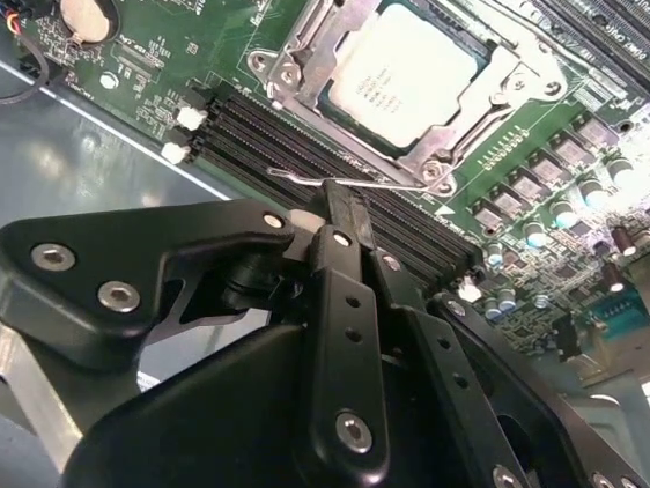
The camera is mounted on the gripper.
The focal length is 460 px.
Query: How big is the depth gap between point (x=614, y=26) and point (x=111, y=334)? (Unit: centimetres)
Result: 8.6 cm.
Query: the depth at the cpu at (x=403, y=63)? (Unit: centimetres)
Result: 16.3 cm.
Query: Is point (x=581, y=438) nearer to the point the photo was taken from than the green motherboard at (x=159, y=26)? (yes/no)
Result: Yes.
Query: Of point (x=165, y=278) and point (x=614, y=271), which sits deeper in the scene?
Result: Point (x=614, y=271).
